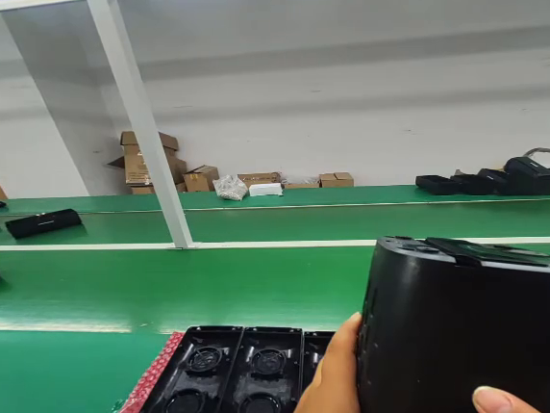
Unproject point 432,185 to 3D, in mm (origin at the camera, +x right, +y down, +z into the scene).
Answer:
(719, -119, 1374)

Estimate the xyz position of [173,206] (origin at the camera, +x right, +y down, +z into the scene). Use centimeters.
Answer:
(-28.2, 0.4, 86.5)

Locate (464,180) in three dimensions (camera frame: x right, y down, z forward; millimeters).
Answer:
(846, -151, 1345)

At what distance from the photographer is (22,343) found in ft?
1.803

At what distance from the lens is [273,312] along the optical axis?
0.578 m

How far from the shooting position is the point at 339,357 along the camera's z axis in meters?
0.168

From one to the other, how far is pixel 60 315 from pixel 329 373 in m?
0.715

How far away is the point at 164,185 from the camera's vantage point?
835 millimetres

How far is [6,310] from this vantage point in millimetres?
691

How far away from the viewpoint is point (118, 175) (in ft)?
12.099

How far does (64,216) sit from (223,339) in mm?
1184

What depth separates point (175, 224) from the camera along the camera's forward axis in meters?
0.889

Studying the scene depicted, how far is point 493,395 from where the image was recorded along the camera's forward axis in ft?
0.364

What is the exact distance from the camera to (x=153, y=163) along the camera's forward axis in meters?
0.802
